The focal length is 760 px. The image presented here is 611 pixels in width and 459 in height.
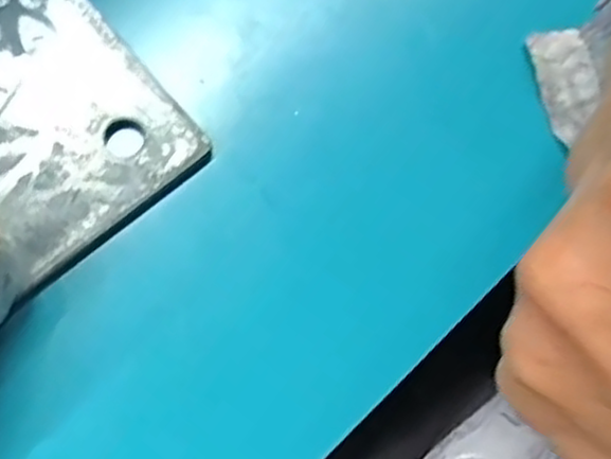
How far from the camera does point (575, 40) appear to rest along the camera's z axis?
1.219 feet

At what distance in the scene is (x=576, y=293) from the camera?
0.418ft

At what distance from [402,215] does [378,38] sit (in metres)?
0.09

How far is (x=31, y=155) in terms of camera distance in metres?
0.32

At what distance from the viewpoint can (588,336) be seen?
12.8 cm

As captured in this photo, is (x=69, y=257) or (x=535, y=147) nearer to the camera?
(x=69, y=257)

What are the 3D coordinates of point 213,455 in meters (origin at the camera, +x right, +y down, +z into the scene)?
(-0.041, 0.100, 0.332)

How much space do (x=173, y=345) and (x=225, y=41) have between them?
0.14 m

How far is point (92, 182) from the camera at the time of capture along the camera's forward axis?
12.68 inches

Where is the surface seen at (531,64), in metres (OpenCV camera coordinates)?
(0.099, -0.074, 0.366)

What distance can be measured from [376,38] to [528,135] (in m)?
0.08

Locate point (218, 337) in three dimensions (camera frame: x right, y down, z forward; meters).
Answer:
(-0.039, 0.048, 0.336)

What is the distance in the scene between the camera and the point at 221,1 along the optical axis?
361mm

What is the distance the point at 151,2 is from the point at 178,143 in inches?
2.93

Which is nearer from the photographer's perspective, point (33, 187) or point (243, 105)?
point (33, 187)

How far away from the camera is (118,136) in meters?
0.33

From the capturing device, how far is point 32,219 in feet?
1.03

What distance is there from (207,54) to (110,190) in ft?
0.26

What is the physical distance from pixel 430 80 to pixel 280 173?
0.09m

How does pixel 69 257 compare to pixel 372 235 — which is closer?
pixel 69 257

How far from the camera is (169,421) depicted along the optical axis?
0.33 meters
